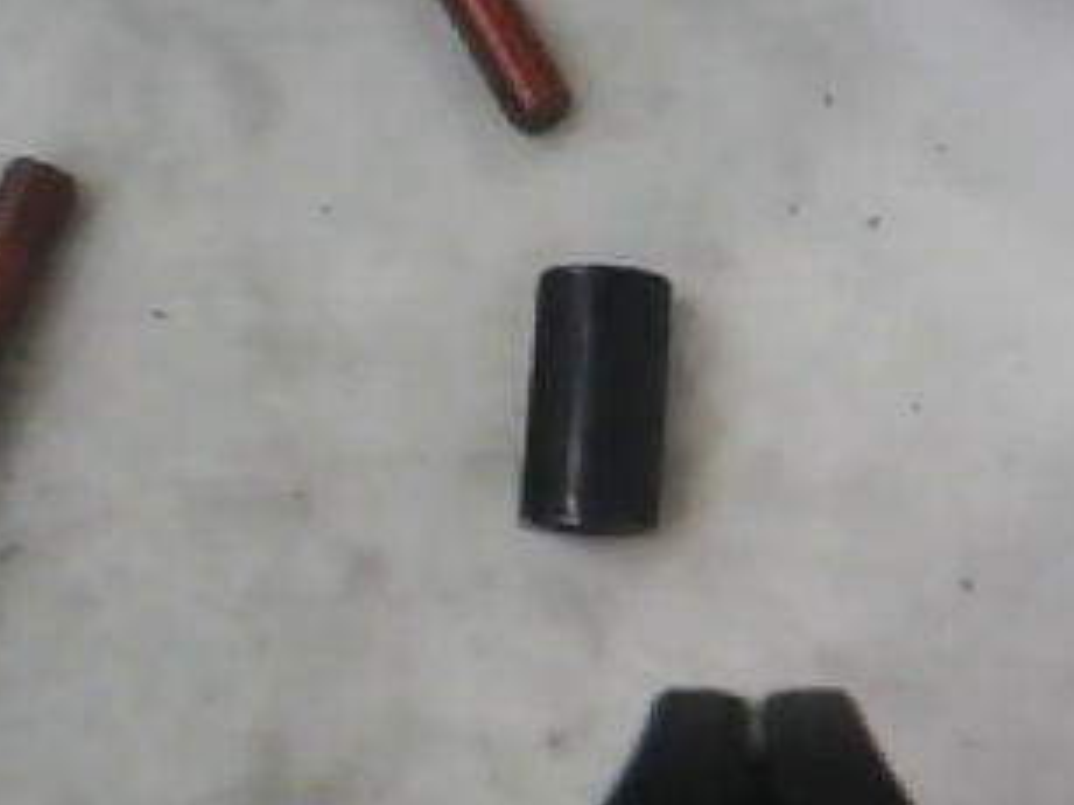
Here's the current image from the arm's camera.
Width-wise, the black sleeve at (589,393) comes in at 1.7 cm.
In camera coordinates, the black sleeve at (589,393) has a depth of 20.3 cm.
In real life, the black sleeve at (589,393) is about 3.2 cm long.
